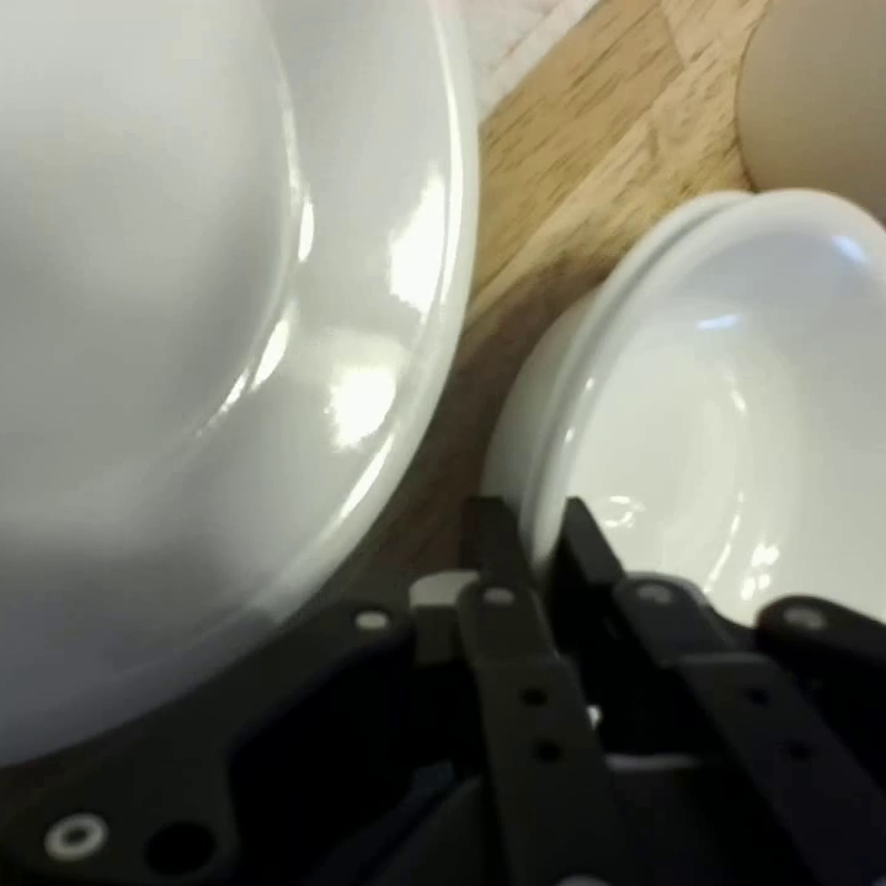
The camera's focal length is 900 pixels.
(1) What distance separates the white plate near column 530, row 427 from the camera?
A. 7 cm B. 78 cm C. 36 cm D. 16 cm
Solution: D. 16 cm
